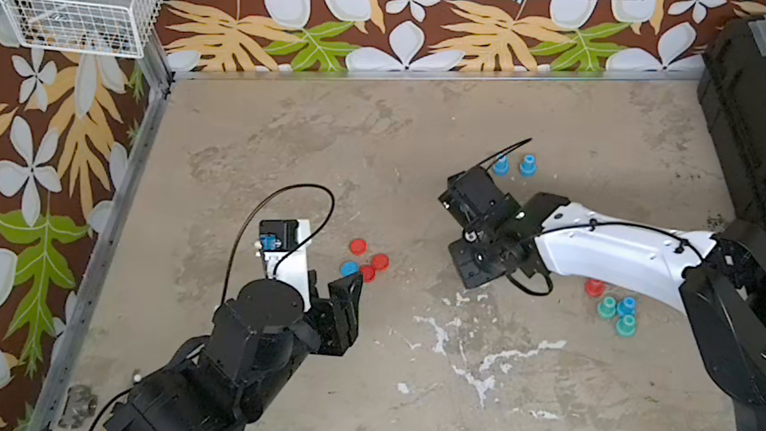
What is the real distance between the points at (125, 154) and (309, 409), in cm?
58.7
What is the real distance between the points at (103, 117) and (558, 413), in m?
0.845
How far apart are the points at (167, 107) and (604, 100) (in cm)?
81.6
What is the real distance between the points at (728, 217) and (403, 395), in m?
0.581
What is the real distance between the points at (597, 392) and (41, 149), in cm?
83.0
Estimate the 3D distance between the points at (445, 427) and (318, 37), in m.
0.714
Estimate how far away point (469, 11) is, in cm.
116.1
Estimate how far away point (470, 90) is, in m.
1.216
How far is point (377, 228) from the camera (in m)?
1.024
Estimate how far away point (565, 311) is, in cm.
94.0
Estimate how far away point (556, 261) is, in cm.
66.2
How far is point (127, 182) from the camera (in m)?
1.141
